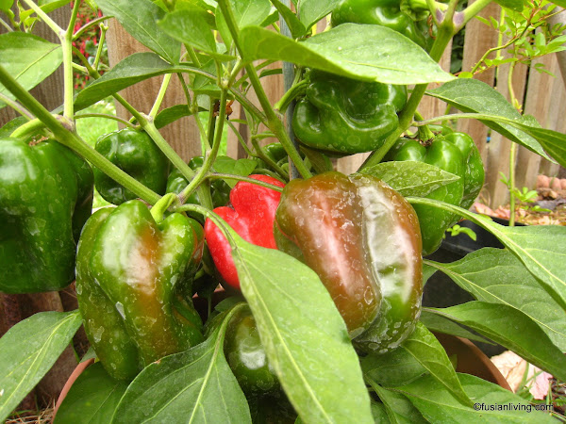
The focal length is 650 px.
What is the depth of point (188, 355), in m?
0.35
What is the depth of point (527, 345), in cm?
36.0
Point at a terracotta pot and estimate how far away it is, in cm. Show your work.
Position in the image: (472, 359)
Edge pixels: (435, 333), (510, 389)
Size in the image = √((510 - 435)² + (389 - 333)²) = 94 px
Physical size ≈ 6.4 cm
Depth = focal length × physical size / size in the image = 650 × 6.4 / 94 = 44.3 cm
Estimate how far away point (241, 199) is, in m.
0.43
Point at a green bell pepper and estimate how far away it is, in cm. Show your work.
Position in the image: (137, 285)
Edge pixels: (133, 377), (141, 202)
Size in the image = √((141 - 133)² + (377 - 202)²) = 175 px
Physical size ≈ 9.5 cm
Depth = focal length × physical size / size in the image = 650 × 9.5 / 175 = 35.3 cm
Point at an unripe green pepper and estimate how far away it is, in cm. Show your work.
Position in the image: (357, 252)
Edge pixels: (312, 178), (407, 334)
Size in the image = √((407 - 312)² + (334 - 178)²) = 183 px
Physical size ≈ 9.5 cm
Depth = focal length × physical size / size in the image = 650 × 9.5 / 183 = 33.7 cm
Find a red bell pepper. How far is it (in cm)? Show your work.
Position in the image: (244, 223)
Edge pixels: (218, 270), (269, 176)
Size in the image = √((269 - 218)² + (270 - 176)²) = 107 px
Physical size ≈ 7.0 cm
Depth = focal length × physical size / size in the image = 650 × 7.0 / 107 = 42.5 cm
